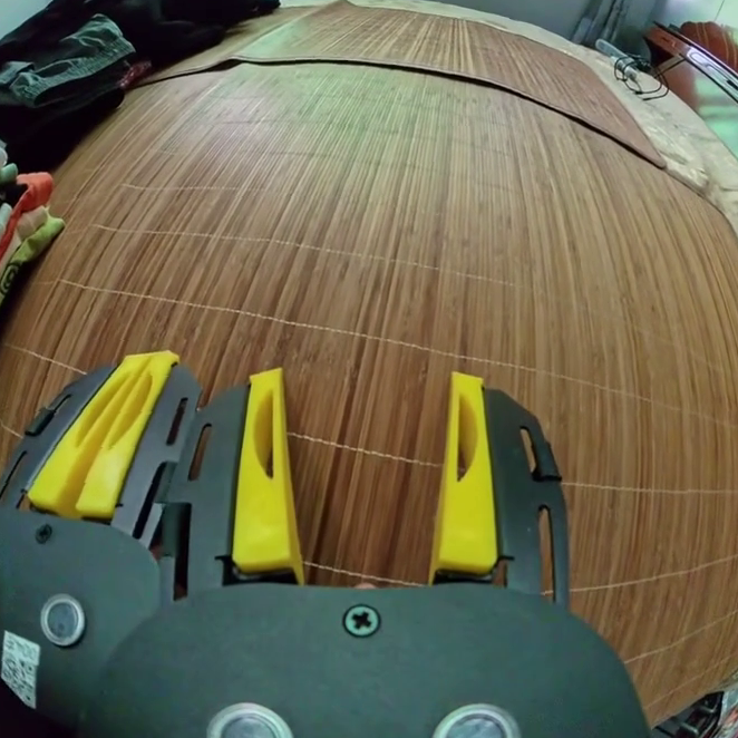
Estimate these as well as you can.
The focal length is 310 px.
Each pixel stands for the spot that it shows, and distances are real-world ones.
Operator: Between point (424, 166) and point (329, 436), how far is it?
Robot: ~27.7 cm
Operator: Between point (602, 346) and point (216, 244), how far is it?
Robot: ~34.2 cm
Operator: Between point (227, 115) and point (263, 351), how far is it?
Robot: ~36.3 cm
Operator: Estimate the depth separation of point (227, 115) relative to point (329, 436).
Robot: ~11.9 cm
Operator: Guess how far point (612, 158) is from the lens.
Robot: ~33.5 cm
Operator: Is point (602, 346) more distant from the camera than 10 cm?
Robot: Yes
